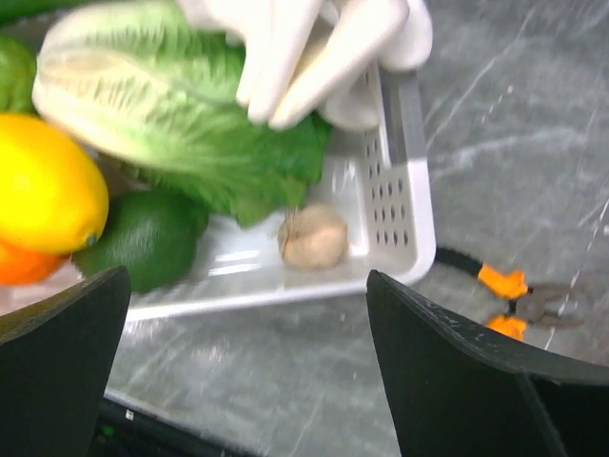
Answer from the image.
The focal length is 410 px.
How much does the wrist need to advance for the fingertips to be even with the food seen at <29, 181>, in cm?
5.7 cm.
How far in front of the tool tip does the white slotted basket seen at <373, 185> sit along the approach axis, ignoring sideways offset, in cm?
11.6 cm.
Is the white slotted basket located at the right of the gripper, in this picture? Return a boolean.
True
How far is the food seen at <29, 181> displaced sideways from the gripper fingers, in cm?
Left: 10.4 cm.
